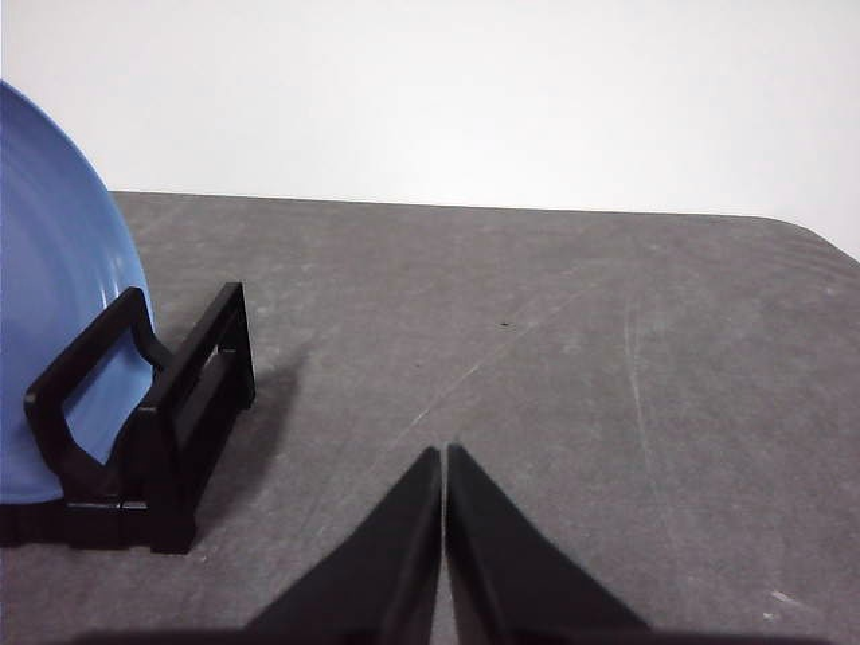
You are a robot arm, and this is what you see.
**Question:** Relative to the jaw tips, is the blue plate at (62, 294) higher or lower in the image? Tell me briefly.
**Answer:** In the image, the blue plate at (62, 294) appears higher than the jaw tips.

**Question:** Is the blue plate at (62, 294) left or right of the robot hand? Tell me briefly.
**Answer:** I'd say left.

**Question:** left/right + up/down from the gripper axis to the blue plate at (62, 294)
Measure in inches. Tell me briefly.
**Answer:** Move 8.0 inches left and 1.3 inches down.

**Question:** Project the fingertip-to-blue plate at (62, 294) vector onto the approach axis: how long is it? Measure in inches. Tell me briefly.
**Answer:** Around 8.2 inches forward.

